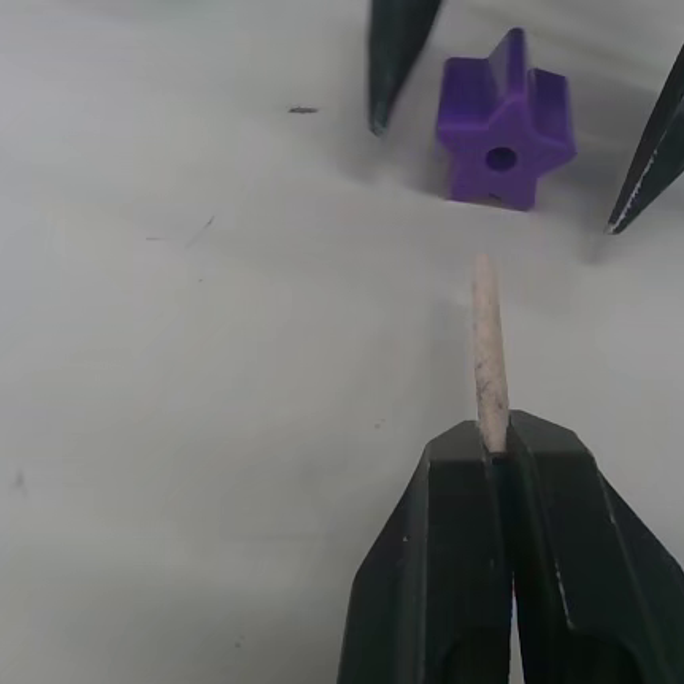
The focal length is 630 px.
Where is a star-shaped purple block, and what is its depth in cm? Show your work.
Position in the image: (503, 142)
Edge pixels: (494, 49), (513, 208)
Apparent size = sqrt((513 - 494)^2 + (208 - 49)^2) = 160 px
Physical size: about 3.8 cm
Distance from the camera = focal length * physical size / apparent size = 630 * 3.8 / 160 = 15.0 cm
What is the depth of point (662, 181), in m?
0.14
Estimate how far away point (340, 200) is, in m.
0.15
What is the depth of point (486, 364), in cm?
11.6
